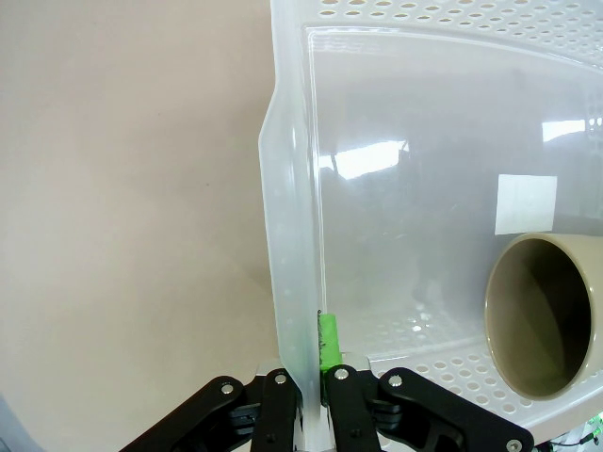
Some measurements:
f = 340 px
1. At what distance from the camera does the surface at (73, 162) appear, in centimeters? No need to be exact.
18 centimeters.
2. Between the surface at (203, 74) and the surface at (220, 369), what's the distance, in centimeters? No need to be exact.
18 centimeters.
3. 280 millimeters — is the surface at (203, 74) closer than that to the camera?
Yes.
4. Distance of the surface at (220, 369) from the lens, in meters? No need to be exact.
0.21 meters.
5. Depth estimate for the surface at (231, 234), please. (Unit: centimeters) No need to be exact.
18 centimeters.
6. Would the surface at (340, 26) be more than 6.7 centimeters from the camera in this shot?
Yes.
